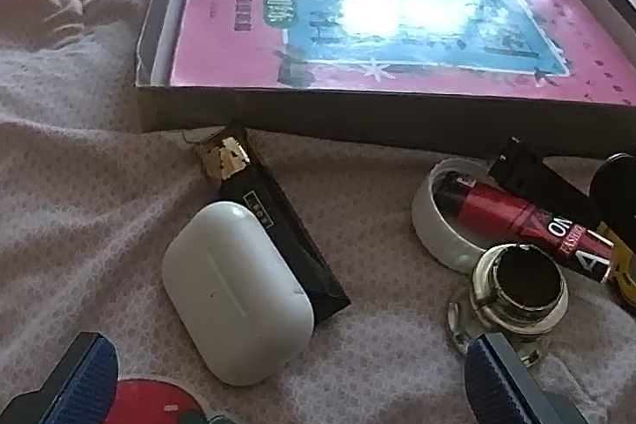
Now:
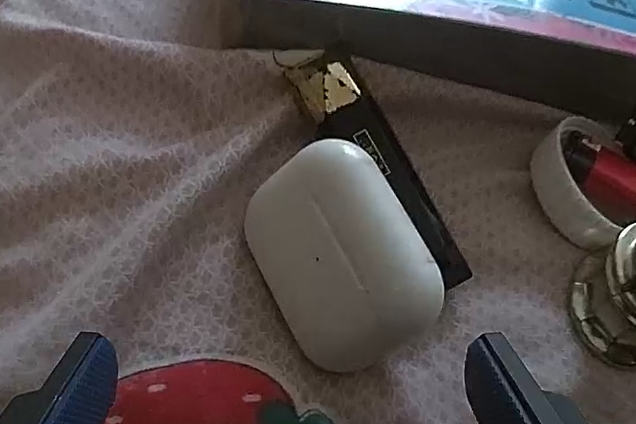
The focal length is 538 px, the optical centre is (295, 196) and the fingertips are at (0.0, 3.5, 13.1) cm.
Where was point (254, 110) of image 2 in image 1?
[170, 180]
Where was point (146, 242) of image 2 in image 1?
[84, 290]
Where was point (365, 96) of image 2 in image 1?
[254, 163]
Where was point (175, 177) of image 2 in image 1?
[106, 239]
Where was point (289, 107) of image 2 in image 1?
[197, 176]
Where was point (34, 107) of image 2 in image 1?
out of view
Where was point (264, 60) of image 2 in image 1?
[175, 139]
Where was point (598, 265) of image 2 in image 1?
[468, 286]
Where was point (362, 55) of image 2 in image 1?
[257, 127]
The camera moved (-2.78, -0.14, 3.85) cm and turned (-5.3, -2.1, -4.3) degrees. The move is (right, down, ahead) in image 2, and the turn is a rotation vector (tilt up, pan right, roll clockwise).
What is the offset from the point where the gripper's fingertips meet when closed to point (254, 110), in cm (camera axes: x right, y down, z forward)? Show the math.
Same point in image 1: (170, 180)
Lens distortion: small
Without the rotation = (170, 180) rotated by (5.3, 2.1, 4.3) degrees = (193, 122)
Shift in x = 193 − 254 = -61 px
Pixels from centre = 193 − 295 = -102 px
Depth = (focal length × move right − pixels from centre × move ahead) / shift = (538 × (-2.78) − (-102) × 3.85) / (-61) = (-1495.64 − (-392.7)) / (-61) = -1102.94 / (-61) = 18.1 cm
Right of the camera = (x − centre x) × depth / focal length = (254 − 295) × 18.1 / 538 = -1.4 cm
Down from the camera = (y − centre y) × depth / focal length = (110 − 196) × 18.1 / 538 = -2.9 cm
From the fingertips = (right, down, depth) − fingertips = (-1.4, -2.9, 18.1) − (0.0, 3.5, 13.1) = (-1.4, -6.4, 5.0) cm
Is that point where the fingertips would close? no
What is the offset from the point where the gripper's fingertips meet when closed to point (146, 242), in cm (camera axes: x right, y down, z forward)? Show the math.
Same point in image 1: (84, 290)
Lens distortion: too large to triangulate
Estimated depth ≈ 14.5 cm
Right of the camera = (x − centre x) × depth / focal length = (146 − 295) × 14.5 / 538 = -4.0 cm
Down from the camera = (y − centre y) × depth / focal length = (242 − 196) × 14.5 / 538 = 1.2 cm
From the fingertips = (right, down, depth) − fingertips = (-4.0, 1.2, 14.5) − (0.0, 3.5, 13.1) = (-4.0, -2.3, 1.4) cm
Is that point where the fingertips would close? no
